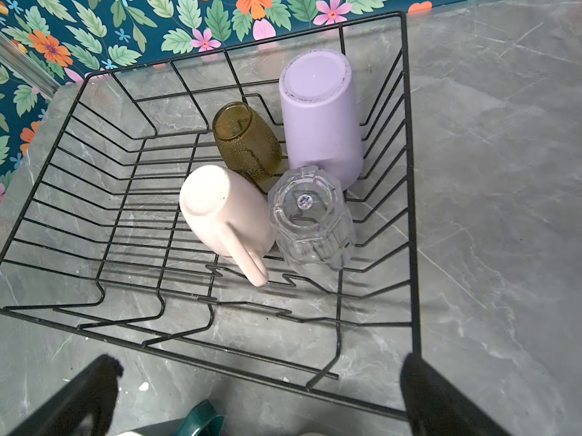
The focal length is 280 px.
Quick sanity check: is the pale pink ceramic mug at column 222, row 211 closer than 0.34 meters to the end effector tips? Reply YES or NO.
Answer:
YES
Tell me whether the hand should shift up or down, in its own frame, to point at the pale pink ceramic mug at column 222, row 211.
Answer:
down
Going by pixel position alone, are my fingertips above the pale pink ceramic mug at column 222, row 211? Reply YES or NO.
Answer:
NO
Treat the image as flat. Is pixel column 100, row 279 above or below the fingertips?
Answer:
above
